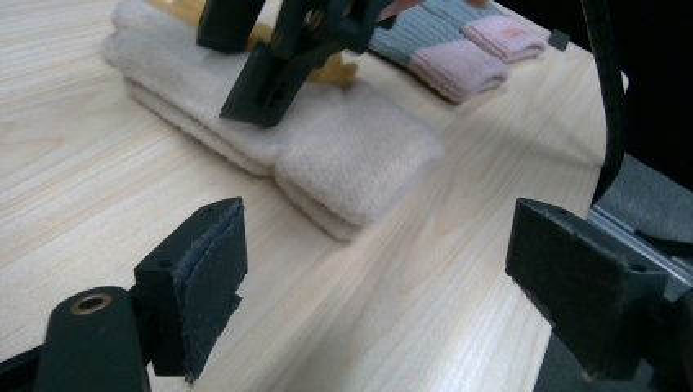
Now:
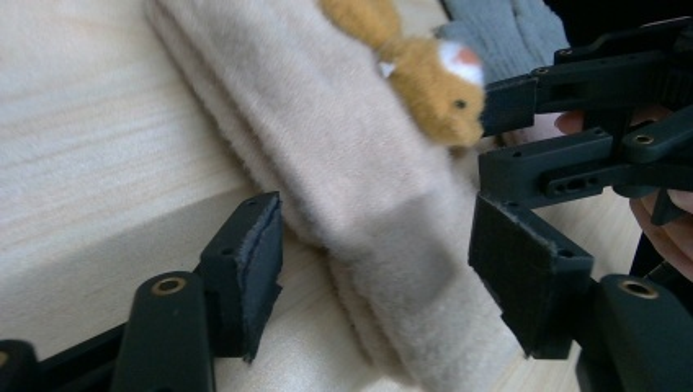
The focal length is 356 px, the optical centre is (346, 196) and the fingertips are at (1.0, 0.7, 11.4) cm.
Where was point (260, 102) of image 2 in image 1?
[193, 100]
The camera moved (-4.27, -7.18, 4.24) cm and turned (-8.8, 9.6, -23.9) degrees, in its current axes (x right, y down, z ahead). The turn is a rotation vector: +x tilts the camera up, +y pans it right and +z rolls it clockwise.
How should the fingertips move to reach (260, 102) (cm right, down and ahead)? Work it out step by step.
In image 1: (193, 100)
Lens distortion: small
Without the rotation = (193, 100) rotated by (8.8, -9.6, 23.9) degrees = (178, -49)
Disparity in y = -49 - 102 = -151 px
Pixels from centre = -49 - 196 = -245 px
Depth = (focal length * move down - pixels from centre * move ahead) / disparity = (356 * (-7.18) - (-245) * 4.24) / (-151) = (-2556.08 - (-1038.8)) / (-151) = -1517.28 / (-151) = 10.0 cm
Right of the camera = (x - centre x) * depth / focal length = (260 - 346) * 10.0 / 356 = -2.4 cm
Down from the camera = (y - centre y) * depth / focal length = (102 - 196) * 10.0 / 356 = -2.6 cm
Offset = (right, down, depth) - fingertips = (-2.4, -2.6, 10.0) - (1.0, 0.7, 11.4) = (-3.4, -3.3, -1.4) cm
Between the fingers? no
